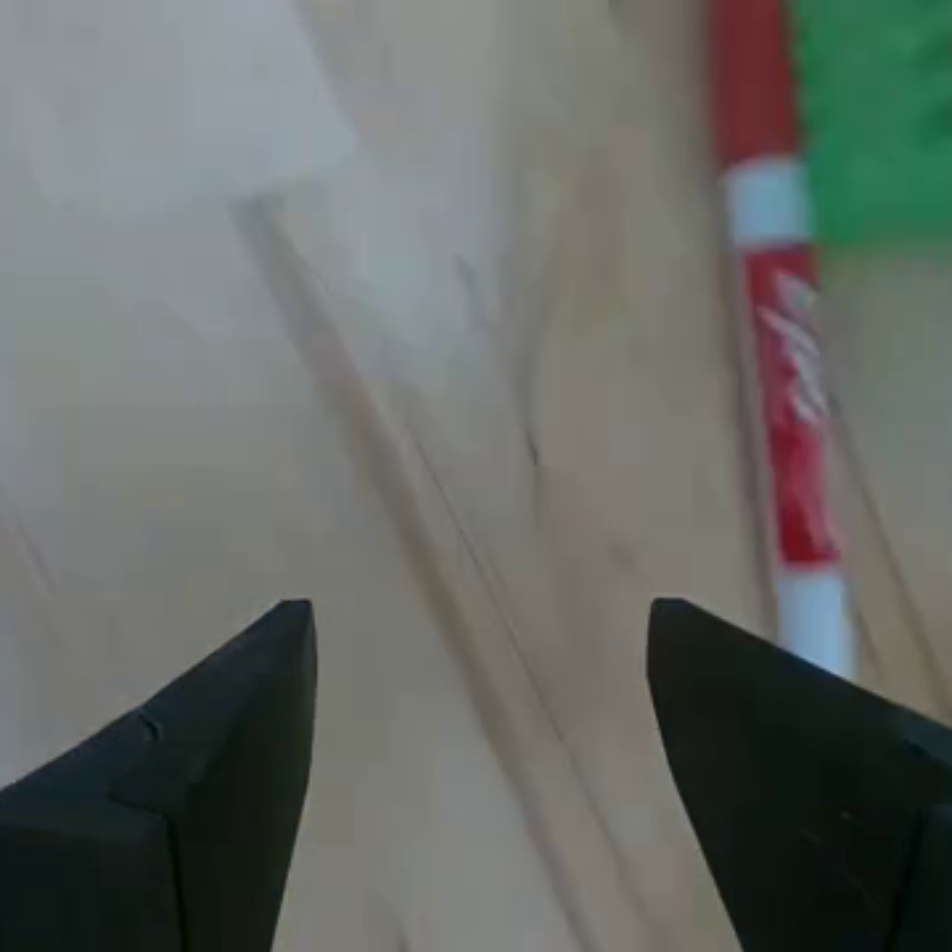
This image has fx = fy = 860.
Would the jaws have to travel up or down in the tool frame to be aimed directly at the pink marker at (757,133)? Up.
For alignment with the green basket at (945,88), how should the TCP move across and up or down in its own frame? Right by 5.2 centimetres, then up by 6.4 centimetres.
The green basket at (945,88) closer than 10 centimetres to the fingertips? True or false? True.
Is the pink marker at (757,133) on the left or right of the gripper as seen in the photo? Right.
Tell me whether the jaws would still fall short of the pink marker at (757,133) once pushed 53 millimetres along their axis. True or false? False.
